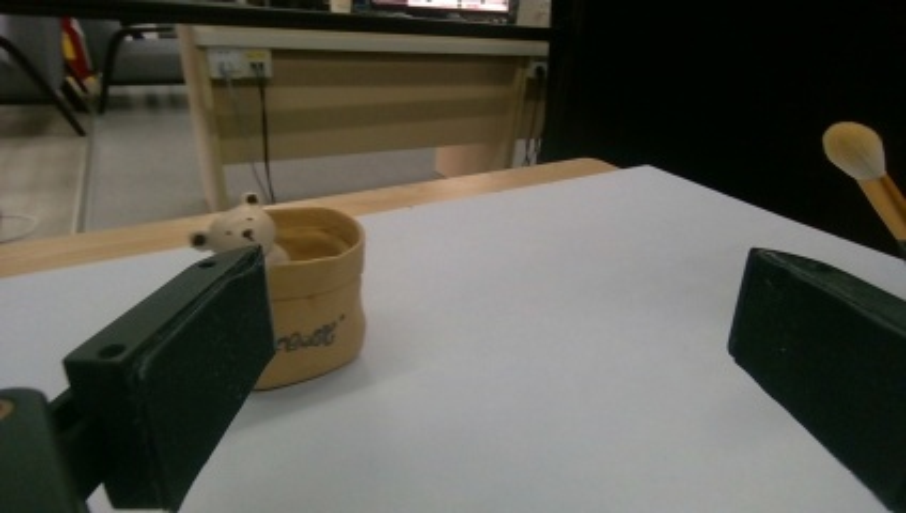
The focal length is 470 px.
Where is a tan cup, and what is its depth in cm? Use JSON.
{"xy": [315, 283], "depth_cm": 22.9}
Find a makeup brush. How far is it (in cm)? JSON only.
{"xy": [853, 146], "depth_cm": 25.1}
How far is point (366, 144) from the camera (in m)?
1.733
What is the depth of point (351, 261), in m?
0.239
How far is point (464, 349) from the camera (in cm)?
29.7
